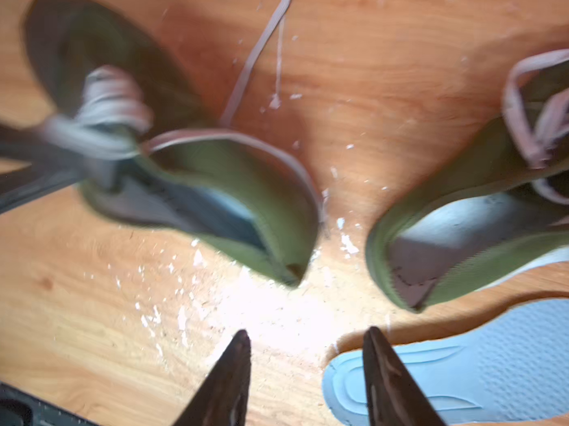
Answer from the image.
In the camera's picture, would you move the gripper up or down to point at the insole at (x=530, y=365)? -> down
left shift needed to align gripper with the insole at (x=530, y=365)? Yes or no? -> No
